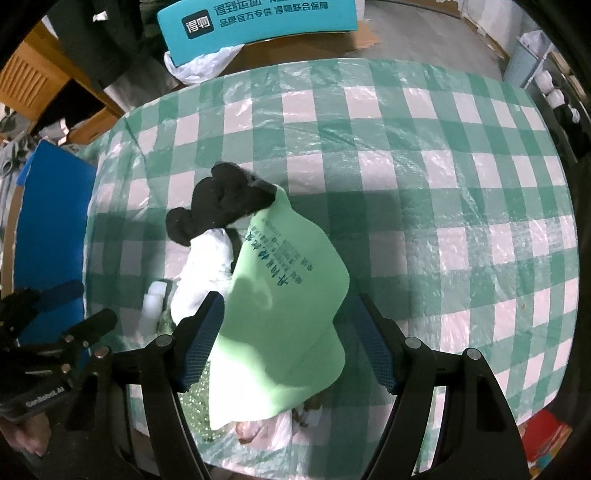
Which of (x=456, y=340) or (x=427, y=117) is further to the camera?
(x=427, y=117)

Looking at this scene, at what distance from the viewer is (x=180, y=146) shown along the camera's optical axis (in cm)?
20.4

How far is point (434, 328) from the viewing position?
0.14 m

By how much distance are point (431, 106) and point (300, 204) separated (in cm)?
16.4

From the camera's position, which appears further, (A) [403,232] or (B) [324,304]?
(A) [403,232]

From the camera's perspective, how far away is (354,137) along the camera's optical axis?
0.575 feet

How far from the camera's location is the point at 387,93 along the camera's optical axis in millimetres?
167

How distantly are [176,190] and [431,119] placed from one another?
0.25 m

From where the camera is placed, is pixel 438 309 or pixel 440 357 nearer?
pixel 440 357

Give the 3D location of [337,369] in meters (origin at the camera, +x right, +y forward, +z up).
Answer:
(0.031, 0.119, -0.078)

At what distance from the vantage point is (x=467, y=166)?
15.1 cm

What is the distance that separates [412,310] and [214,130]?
0.779 feet

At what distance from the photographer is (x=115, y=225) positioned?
0.648 feet

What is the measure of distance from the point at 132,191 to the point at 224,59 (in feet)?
0.96

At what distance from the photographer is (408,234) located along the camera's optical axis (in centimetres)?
15.9

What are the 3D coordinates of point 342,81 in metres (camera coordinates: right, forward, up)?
(0.054, 0.173, 0.149)

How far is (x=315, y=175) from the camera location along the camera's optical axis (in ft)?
0.59
